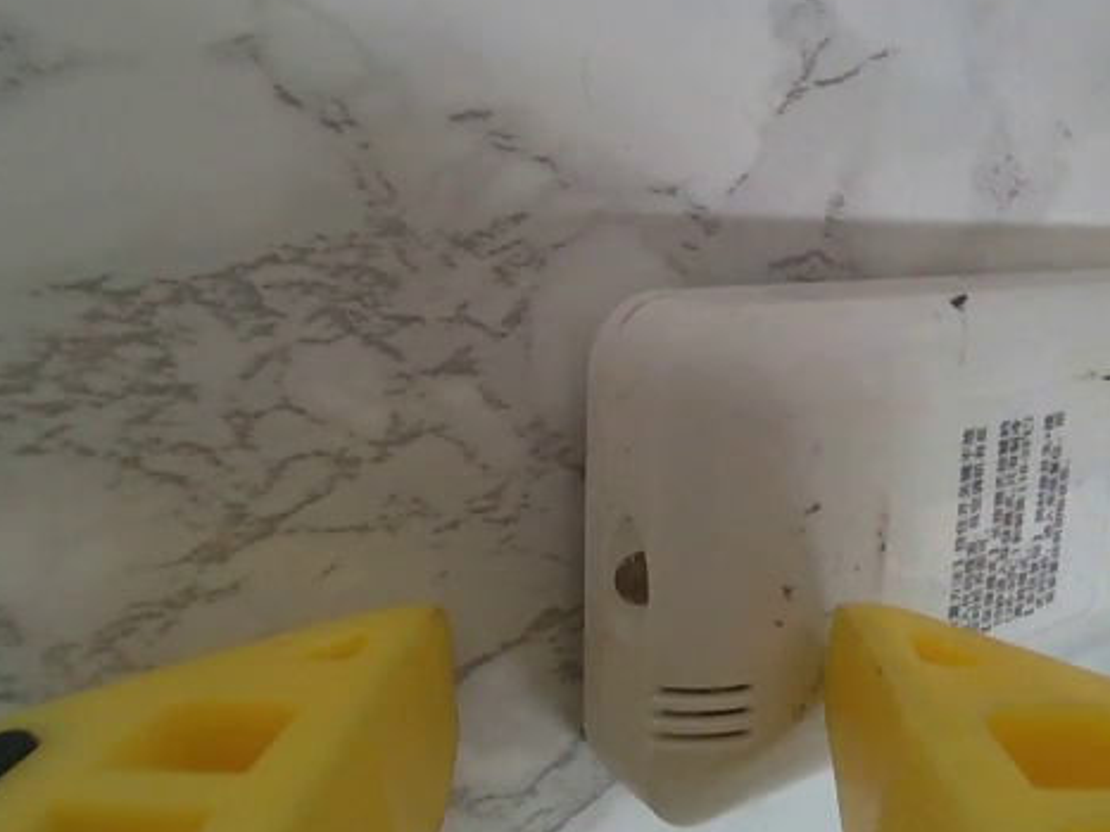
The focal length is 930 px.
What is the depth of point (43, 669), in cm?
7.3
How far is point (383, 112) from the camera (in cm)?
8.0
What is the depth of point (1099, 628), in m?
0.125
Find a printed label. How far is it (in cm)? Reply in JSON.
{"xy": [1006, 557], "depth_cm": 10.7}
